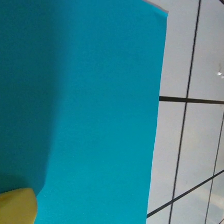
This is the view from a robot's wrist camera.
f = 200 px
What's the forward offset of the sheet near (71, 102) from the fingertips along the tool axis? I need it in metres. 0.028
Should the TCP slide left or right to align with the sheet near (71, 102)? left
